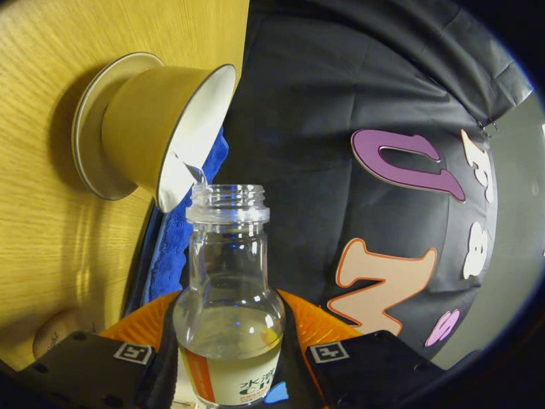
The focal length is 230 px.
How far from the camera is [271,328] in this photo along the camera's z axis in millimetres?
90

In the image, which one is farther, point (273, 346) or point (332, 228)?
point (332, 228)

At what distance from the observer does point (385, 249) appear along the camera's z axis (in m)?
0.52

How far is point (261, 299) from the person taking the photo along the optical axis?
0.327 ft

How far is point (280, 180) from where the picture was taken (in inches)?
20.44

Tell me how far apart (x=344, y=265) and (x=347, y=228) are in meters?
0.10

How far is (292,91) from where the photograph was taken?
0.48 meters

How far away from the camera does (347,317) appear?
0.49 metres

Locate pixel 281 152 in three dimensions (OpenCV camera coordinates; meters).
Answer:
(0.024, -0.143, 0.515)

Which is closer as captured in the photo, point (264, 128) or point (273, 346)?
point (273, 346)

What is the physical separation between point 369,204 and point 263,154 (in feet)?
1.00

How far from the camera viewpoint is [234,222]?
0.09 meters

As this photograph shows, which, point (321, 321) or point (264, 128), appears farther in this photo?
point (264, 128)

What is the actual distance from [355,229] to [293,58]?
525 mm

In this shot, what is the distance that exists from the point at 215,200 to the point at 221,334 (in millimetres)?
72

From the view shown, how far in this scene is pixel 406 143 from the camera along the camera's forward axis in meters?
0.50

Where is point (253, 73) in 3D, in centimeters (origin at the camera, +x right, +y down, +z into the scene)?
(-3.4, -38.5, 47.4)

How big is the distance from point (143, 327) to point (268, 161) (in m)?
0.48

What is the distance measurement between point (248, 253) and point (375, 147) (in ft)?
1.69

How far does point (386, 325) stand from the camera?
1.610 ft

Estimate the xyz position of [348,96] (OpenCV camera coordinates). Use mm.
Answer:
(206, -301, 472)
